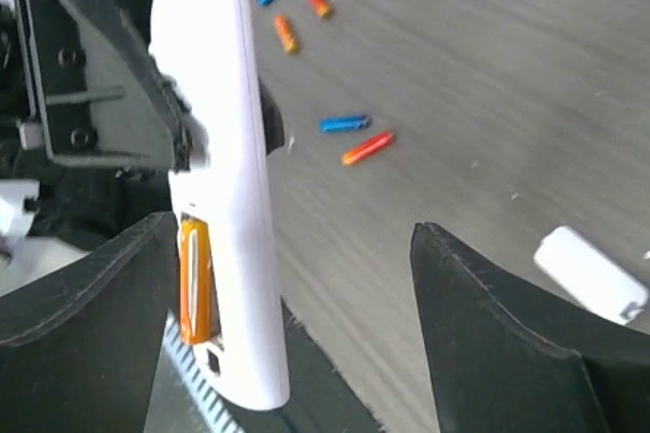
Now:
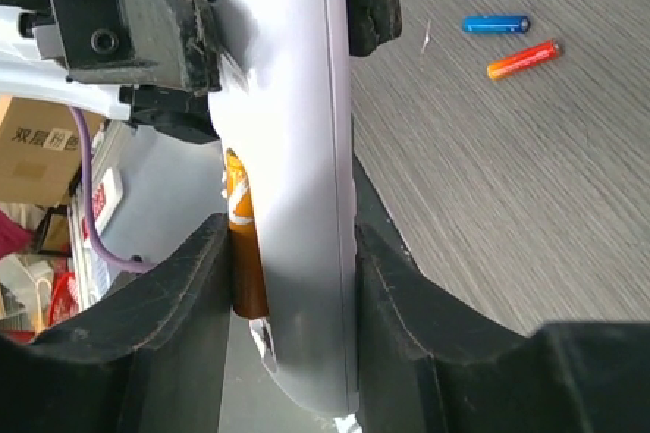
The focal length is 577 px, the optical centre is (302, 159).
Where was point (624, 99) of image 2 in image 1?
[442, 167]
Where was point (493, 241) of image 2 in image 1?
[366, 294]
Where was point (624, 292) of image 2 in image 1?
hidden
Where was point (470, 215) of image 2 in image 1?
[345, 277]
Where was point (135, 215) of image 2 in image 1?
hidden
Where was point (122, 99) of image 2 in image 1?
[27, 208]
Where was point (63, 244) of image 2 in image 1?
out of view
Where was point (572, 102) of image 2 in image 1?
[408, 174]
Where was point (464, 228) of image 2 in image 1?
[341, 289]
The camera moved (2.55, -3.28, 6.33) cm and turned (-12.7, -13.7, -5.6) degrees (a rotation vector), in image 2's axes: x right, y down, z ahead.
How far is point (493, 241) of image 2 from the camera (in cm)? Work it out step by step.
In image 1: (366, 294)
Lens distortion: small
Without the rotation = (366, 294) rotated by (12.7, 13.7, 5.6) degrees = (501, 180)
Parallax in y = 180 − 241 = -61 px
Pixels from centre = 180 − 159 = 21 px
Depth = (focal length × move down − pixels from centre × move ahead) ÷ parallax = (577 × (-3.28) − 21 × 6.33) ÷ (-61) = (-1892.56 − 132.93) ÷ (-61) = -2025.49 ÷ (-61) = 33.2 cm
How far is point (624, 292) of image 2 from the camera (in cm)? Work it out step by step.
In image 1: hidden, so can't triangulate
Depth ≈ 27.3 cm
